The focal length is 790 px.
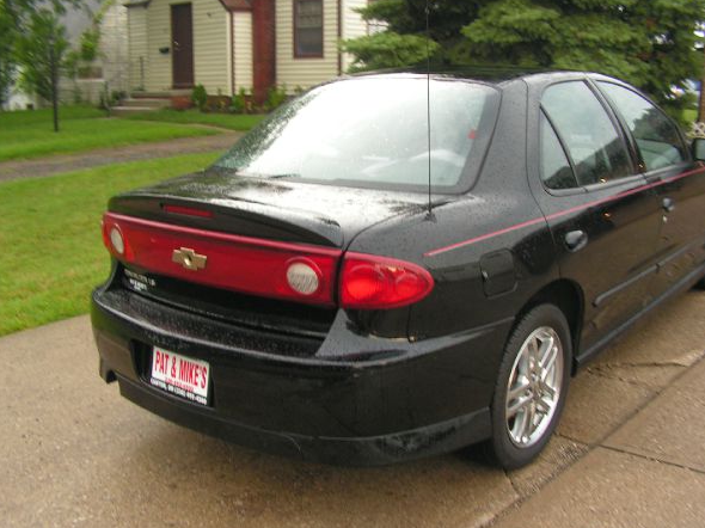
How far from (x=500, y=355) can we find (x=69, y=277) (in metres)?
4.27

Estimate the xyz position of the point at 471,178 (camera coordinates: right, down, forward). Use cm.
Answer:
(47, -34, 312)

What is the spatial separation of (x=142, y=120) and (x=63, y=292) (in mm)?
13156

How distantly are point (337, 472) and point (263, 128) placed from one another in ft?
5.74

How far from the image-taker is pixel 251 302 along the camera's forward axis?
9.27 feet

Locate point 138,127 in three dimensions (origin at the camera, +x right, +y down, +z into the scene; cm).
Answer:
(-427, -272, 1582)

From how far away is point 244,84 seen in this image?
20436mm

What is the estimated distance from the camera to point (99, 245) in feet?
23.7

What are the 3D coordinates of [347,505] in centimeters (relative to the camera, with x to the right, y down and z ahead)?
(-2, 93, 304)

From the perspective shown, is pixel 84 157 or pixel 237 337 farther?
pixel 84 157

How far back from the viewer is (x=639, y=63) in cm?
873

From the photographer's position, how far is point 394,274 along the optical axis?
2.60 meters

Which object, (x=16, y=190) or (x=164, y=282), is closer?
(x=164, y=282)

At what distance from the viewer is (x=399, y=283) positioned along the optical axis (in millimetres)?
2604

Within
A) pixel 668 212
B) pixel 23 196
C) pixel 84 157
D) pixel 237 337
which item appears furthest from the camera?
pixel 84 157

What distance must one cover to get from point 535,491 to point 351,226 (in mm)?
1328

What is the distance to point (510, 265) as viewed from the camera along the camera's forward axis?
2.96 m

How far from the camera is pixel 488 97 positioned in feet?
11.2

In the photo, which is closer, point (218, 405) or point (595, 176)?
point (218, 405)

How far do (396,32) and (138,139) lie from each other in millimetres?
6117

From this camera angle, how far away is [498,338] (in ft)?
9.53

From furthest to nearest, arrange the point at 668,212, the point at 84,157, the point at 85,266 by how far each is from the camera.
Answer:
1. the point at 84,157
2. the point at 85,266
3. the point at 668,212

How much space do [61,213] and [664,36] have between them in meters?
7.03
